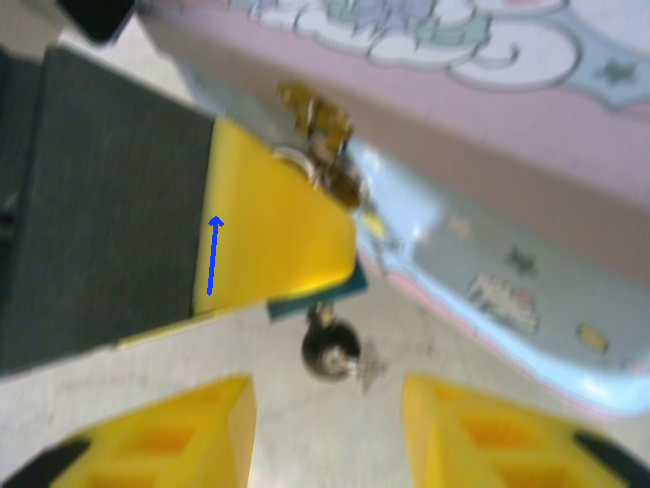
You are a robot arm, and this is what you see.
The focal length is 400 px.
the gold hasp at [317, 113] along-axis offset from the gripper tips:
38 millimetres
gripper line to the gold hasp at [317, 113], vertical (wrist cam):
58 millimetres up
